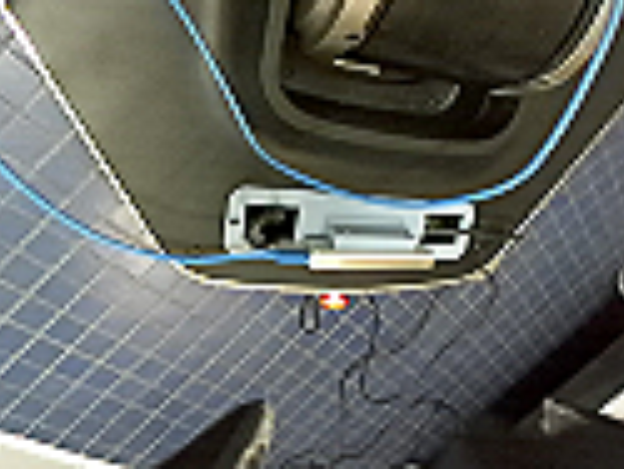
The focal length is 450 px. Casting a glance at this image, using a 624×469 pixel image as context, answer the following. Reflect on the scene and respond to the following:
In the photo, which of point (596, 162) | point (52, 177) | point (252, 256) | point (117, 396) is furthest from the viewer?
point (596, 162)

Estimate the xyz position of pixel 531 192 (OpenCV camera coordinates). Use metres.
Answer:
(0.206, -0.040, 0.413)

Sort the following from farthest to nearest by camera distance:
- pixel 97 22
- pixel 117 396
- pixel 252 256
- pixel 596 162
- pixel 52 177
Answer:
pixel 596 162 → pixel 117 396 → pixel 52 177 → pixel 252 256 → pixel 97 22

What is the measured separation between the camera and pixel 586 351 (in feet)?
4.127

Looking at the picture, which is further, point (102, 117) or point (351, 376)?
point (351, 376)

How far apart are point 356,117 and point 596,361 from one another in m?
0.978

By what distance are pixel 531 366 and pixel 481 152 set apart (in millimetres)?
1069

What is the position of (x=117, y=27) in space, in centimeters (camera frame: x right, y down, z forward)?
(-10.9, -11.6, 25.7)

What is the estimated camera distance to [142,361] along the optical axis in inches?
30.01

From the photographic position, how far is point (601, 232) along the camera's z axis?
103.0 cm

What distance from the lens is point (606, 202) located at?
38.74 inches

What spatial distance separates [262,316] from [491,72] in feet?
2.046

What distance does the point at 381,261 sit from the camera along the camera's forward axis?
342 millimetres

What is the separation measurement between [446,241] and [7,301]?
0.605 meters

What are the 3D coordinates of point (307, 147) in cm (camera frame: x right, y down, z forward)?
(-0.3, -6.1, 31.6)

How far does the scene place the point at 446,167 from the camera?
1.199 feet

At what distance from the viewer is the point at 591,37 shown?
10.20 inches

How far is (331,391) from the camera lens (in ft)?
3.183

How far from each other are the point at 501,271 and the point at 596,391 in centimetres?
34.0

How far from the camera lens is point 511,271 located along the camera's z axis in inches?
38.86

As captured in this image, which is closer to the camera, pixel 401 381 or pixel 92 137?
pixel 92 137

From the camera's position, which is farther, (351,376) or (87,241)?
(351,376)

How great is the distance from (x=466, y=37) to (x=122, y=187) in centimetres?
22.3
